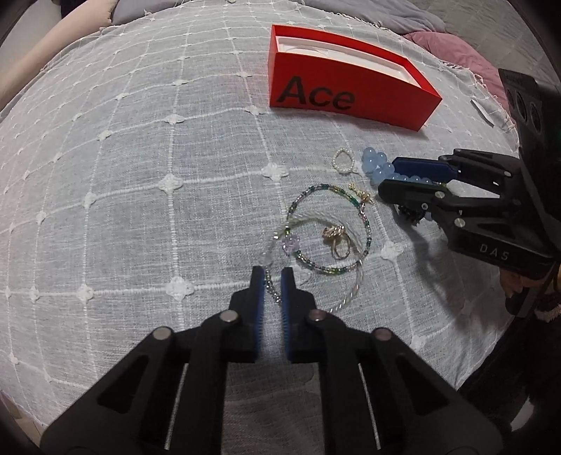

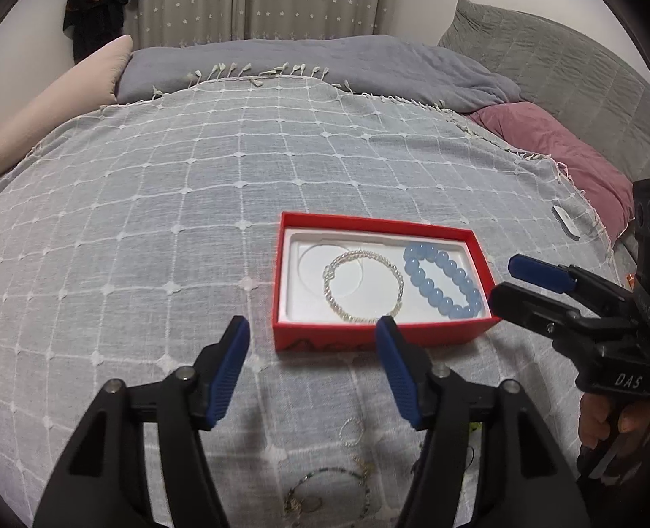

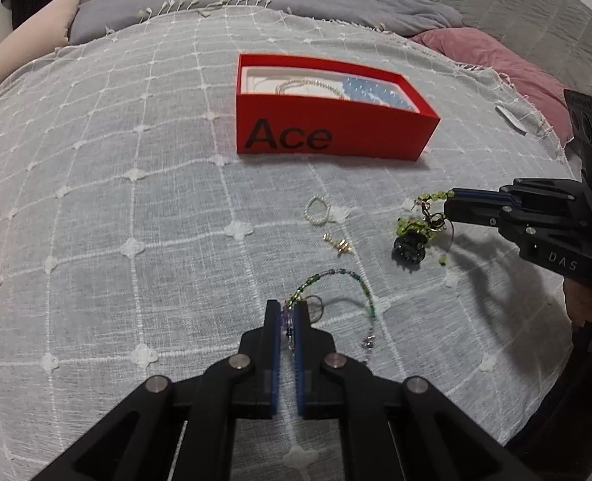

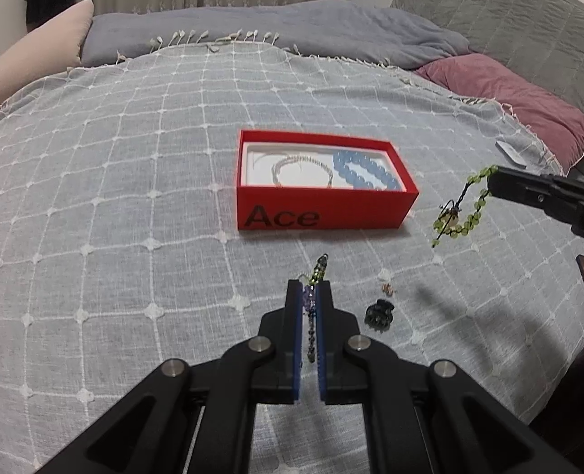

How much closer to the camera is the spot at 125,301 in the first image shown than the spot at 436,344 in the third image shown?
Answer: 43 millimetres
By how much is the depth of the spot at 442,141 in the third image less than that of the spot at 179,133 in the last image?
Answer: 79 millimetres
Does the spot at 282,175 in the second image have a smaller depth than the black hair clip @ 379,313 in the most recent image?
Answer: no
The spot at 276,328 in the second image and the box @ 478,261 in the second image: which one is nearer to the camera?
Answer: the spot at 276,328 in the second image
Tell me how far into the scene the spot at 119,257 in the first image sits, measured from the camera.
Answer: 112 millimetres
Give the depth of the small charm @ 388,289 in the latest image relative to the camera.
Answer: 246 millimetres
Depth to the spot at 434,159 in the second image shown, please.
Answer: 409 millimetres
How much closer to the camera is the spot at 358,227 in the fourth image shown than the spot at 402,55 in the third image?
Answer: 155 millimetres
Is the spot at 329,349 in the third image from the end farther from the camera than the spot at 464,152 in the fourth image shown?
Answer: no
